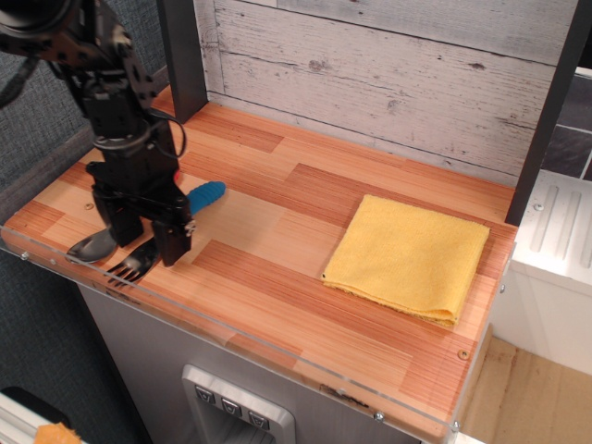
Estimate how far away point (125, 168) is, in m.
0.396
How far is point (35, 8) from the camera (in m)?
0.258
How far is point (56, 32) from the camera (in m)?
0.270
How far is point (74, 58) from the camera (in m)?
0.320
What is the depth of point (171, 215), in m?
0.411
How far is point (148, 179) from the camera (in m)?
0.413
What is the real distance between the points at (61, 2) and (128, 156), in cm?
13.9
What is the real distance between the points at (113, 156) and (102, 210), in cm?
6.7
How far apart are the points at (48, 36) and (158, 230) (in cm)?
17.6
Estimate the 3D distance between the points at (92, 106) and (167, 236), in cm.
10.6
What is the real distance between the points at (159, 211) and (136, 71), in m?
0.106
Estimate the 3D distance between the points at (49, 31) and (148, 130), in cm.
12.9
